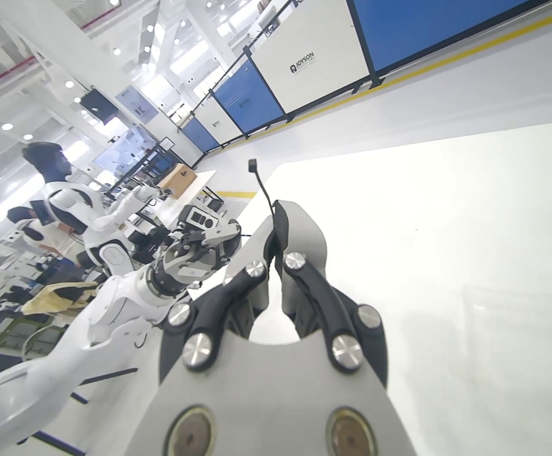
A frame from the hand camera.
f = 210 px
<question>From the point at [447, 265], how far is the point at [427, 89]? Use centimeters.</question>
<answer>197 cm</answer>
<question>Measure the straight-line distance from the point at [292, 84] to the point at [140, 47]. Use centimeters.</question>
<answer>459 cm</answer>
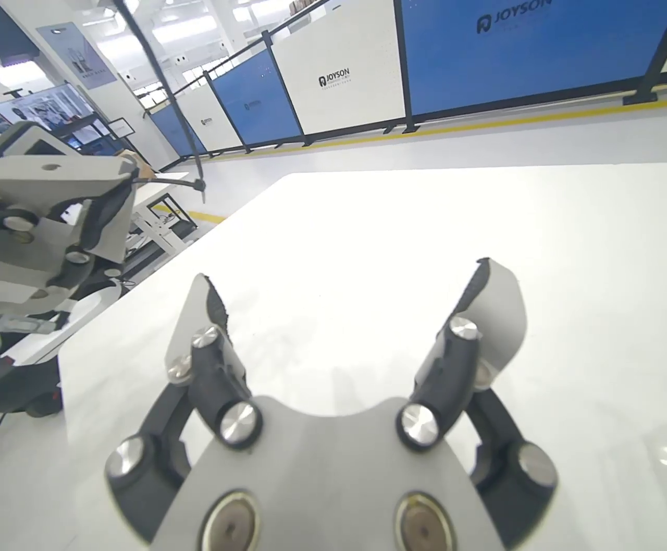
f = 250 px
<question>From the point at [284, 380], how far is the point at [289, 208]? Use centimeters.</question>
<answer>35 cm</answer>
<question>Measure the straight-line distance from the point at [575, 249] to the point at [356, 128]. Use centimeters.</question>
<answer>274 cm</answer>
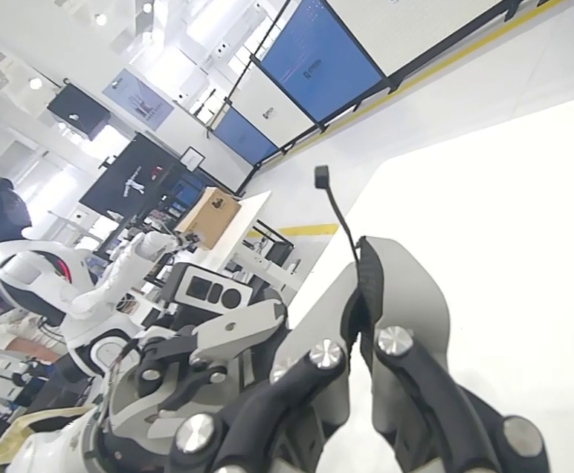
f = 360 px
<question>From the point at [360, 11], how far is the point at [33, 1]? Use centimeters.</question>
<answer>413 cm</answer>
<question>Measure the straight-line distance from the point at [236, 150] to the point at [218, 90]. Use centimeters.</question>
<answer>90 cm</answer>
